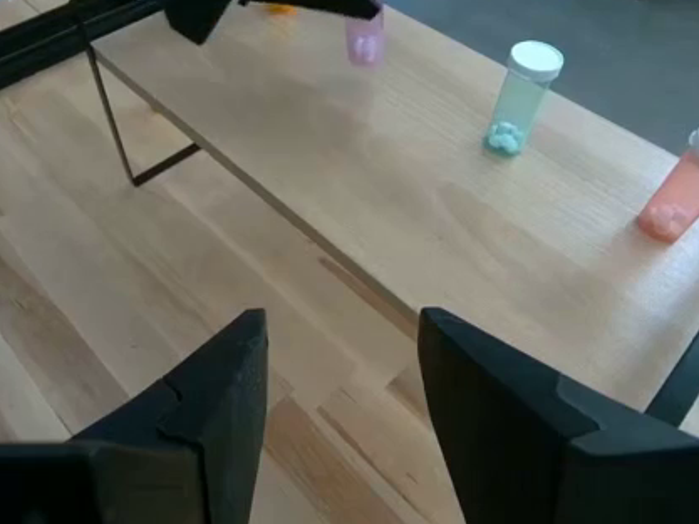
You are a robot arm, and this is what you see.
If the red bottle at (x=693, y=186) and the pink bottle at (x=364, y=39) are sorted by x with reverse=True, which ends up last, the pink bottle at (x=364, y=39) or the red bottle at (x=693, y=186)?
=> the pink bottle
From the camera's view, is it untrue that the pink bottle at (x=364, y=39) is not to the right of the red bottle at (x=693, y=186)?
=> no
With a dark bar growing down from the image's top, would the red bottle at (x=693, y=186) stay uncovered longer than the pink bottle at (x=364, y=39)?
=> yes
